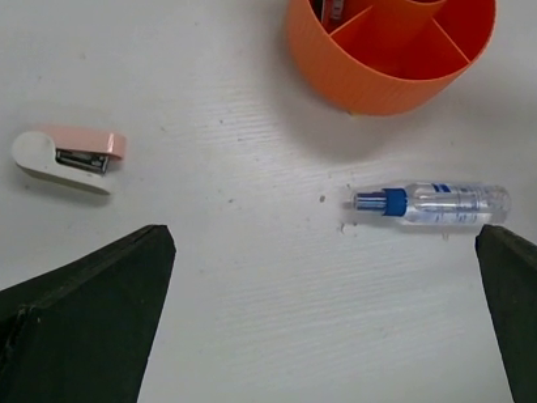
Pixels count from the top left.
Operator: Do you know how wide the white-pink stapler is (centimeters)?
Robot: approximately 3.8 centimetres
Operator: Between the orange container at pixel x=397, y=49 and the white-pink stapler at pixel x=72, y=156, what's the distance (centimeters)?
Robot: approximately 23.7 centimetres
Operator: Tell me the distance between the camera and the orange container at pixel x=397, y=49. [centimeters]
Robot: approximately 37.5 centimetres
